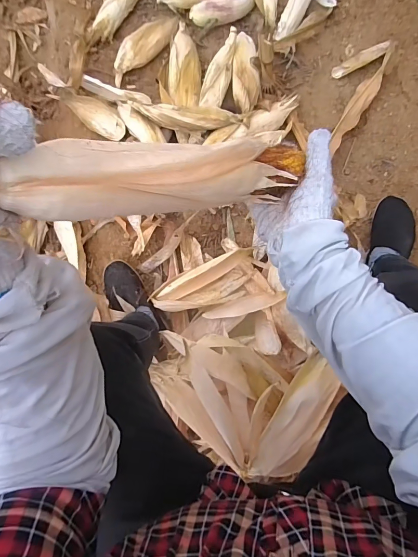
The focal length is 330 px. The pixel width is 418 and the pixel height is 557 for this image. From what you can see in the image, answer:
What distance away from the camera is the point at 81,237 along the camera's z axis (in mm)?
935

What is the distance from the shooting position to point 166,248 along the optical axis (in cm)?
82.0

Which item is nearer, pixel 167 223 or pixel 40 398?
pixel 40 398

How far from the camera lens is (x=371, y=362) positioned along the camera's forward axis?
30.2 centimetres

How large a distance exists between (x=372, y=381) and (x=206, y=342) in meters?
0.379

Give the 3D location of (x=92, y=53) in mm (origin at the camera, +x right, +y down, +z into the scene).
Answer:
(-320, -624, 893)

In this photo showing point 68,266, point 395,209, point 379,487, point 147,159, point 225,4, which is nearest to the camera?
point 147,159

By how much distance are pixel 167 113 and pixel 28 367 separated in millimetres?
720

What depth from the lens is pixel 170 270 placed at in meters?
0.850

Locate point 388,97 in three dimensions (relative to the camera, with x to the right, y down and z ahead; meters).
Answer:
(0.434, -0.439, 0.750)

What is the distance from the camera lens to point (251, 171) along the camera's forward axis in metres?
0.315

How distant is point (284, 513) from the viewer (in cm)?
29.1

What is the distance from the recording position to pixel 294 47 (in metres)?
0.818

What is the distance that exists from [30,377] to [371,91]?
2.880 ft

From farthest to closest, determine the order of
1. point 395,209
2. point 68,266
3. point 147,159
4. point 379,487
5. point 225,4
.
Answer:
point 225,4
point 395,209
point 379,487
point 68,266
point 147,159

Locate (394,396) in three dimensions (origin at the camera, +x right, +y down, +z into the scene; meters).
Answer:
(0.166, 0.104, 0.294)

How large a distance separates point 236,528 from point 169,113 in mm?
805

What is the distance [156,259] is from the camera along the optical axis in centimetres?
83.4

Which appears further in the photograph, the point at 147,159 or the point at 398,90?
the point at 398,90

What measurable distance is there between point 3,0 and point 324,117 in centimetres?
101.8

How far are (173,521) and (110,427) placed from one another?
106 mm

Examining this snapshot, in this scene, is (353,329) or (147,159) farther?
(353,329)

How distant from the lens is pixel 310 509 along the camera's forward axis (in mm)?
302
